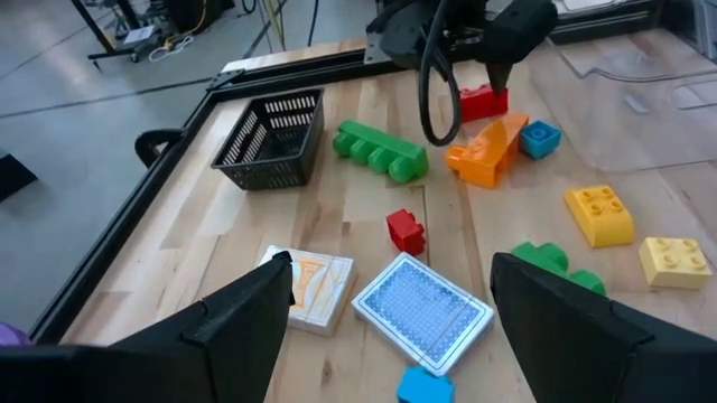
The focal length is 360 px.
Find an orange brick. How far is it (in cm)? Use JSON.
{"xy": [482, 160], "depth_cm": 36.1}
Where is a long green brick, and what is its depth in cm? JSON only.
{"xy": [397, 157], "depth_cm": 40.0}
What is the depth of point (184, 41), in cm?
403.5
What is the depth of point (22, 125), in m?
3.268
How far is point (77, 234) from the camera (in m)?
1.980
